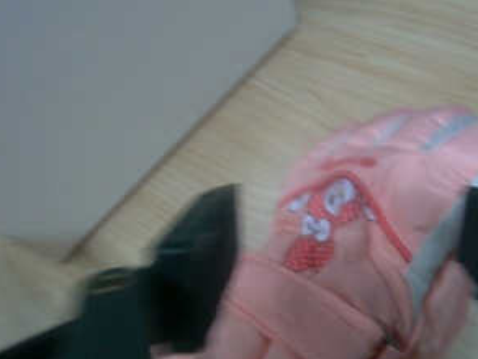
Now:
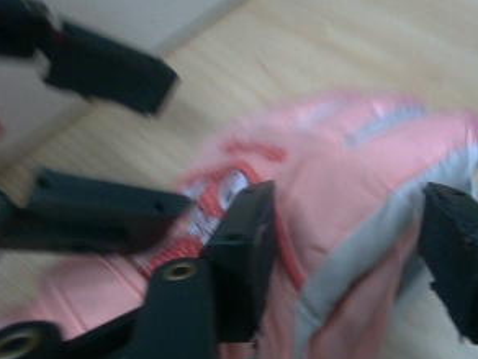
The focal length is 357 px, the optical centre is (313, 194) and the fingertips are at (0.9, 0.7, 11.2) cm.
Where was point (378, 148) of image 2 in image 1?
[450, 150]
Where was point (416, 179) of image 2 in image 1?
out of view
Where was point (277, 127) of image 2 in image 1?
[359, 143]
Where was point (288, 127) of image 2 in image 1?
[369, 142]
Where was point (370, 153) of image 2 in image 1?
[444, 154]
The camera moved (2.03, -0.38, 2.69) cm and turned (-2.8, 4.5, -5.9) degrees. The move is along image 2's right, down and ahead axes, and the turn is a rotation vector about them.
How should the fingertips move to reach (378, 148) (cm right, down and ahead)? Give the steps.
In image 1: (450, 150)
Lens distortion: small
With the camera's turn undone = (450, 150) rotated by (2.8, -4.5, 5.9) degrees = (424, 146)
Shift in x = 424 - 378 = 46 px
Pixels from centre = 424 - 313 = 111 px
Depth = (focal length * move right - pixels from centre * move ahead) / shift = (357 * 2.03 - 111 * 2.69) / 46 = (724.71 - 298.59) / 46 = 426.12 / 46 = 9.3 cm
Right of the camera = (x - centre x) * depth / focal length = (378 - 313) * 9.3 / 357 = 1.7 cm
Down from the camera = (y - centre y) * depth / focal length = (148 - 194) * 9.3 / 357 = -1.2 cm
From the fingertips = (right, down, depth) - fingertips = (1.7, -1.2, 9.3) - (0.9, 0.7, 11.2) = (0.8, -1.9, -1.9) cm
If I closed now, would that point be between the fingertips? no
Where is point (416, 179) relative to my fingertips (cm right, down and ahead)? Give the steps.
In image 1: out of view, so can't triangulate
Depth: about 9.5 cm
Right of the camera = (x - centre x) * depth / focal length = (416 - 313) * 9.5 / 357 = 2.7 cm
Down from the camera = (y - centre y) * depth / focal length = (179 - 194) * 9.5 / 357 = -0.4 cm
From the fingertips = (right, down, depth) - fingertips = (2.7, -0.4, 9.5) - (0.9, 0.7, 11.2) = (1.8, -1.1, -1.7) cm
If I closed now, would that point be between the fingertips? maybe
